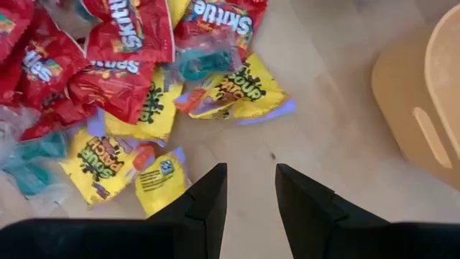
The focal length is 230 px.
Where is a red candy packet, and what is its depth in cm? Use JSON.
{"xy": [211, 15], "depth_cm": 19.1}
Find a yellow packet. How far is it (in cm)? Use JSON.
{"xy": [162, 180], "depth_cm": 19.5}
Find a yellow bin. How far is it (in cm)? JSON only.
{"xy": [415, 73], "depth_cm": 13.9}
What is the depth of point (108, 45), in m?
0.186
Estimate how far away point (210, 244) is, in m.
0.065
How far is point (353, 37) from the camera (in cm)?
20.5
